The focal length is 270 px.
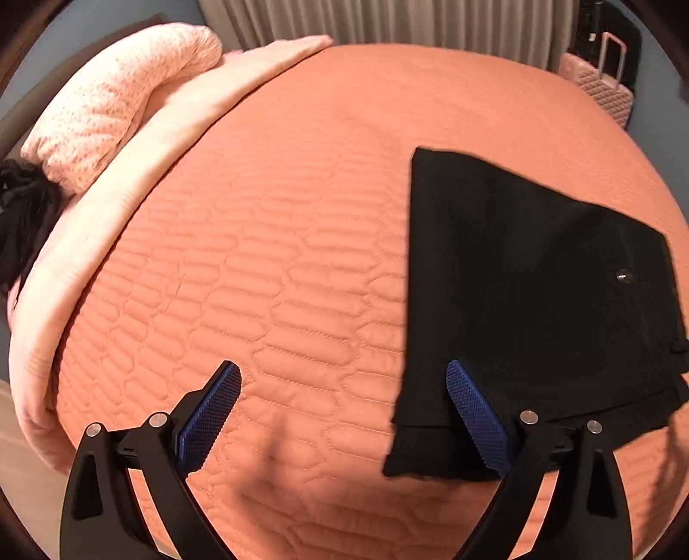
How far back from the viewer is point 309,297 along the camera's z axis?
17.2cm

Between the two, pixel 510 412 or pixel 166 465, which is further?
pixel 510 412

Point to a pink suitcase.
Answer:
(603, 82)

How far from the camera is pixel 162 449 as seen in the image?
49 millimetres

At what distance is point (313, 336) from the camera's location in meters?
0.158

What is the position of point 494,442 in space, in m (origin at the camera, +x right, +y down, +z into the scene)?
(0.050, 0.052, 0.070)

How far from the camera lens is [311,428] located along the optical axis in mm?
132

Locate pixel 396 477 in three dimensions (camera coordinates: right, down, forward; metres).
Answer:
(0.027, 0.102, 0.118)

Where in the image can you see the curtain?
[387,21]

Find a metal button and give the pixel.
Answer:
[623, 275]

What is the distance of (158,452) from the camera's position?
4.7 cm

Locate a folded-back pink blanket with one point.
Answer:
(142, 172)

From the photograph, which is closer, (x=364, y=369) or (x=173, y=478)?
(x=173, y=478)

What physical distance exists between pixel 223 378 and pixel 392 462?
9.7 centimetres

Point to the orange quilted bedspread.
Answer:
[267, 241]

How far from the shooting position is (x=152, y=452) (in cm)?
4.7

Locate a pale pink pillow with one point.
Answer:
[120, 103]

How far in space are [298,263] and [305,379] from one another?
0.081m

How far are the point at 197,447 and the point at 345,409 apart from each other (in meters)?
0.087

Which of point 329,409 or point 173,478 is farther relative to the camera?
point 329,409

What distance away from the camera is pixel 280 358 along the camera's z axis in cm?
15.3

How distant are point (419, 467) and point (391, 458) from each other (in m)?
0.017

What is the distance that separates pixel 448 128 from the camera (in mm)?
272
